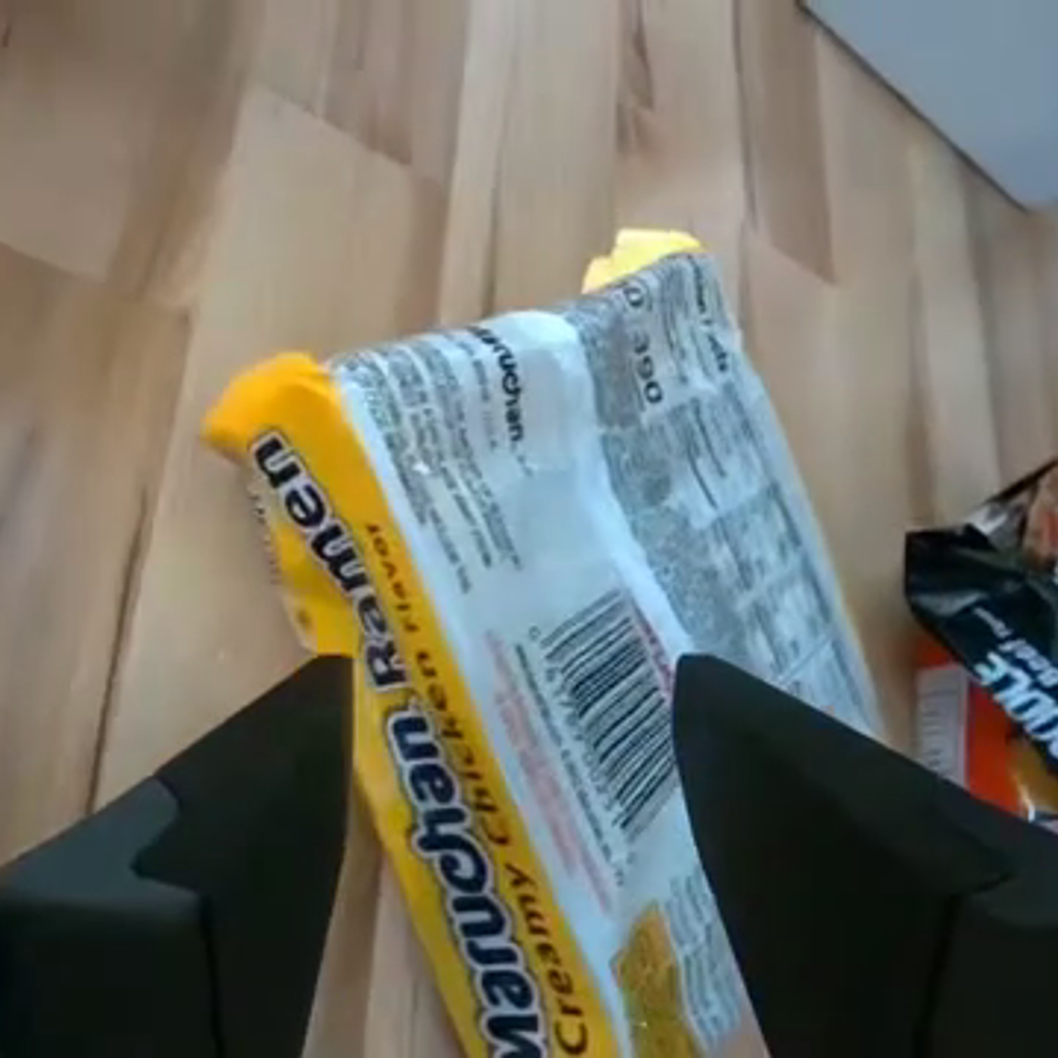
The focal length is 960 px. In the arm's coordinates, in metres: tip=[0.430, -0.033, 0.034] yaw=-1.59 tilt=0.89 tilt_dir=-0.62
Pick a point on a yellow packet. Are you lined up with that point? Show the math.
Yellow packet: at (568, 733)
Where the gripper would land, going straight down: (476, 715)
Error right in the image ≈ 0.015 m
Error up in the image ≈ -0.001 m
Image right, in the arm's axes = (cos(yaw), sin(yaw)) = (cos(-1.59), sin(-1.59)) = (-0.019, -1.000)
Image up, in the arm's axes = (-sin(yaw), cos(yaw)) = (1.000, -0.019)
Move = error right × image right + error up × image up = 0.015 × (-0.019, -1.000) + (-0.001) × (1.000, -0.019) = (-0.001, -0.015) m
Goal = tip + move = (0.430, -0.033) + (-0.001, -0.015) = (0.429, -0.048) m
Distance to move = √((-0.001)² + (-0.015)²) = 0.015 m
Lined up (within 0.02 m)? 0.015 < 0.02, so yes
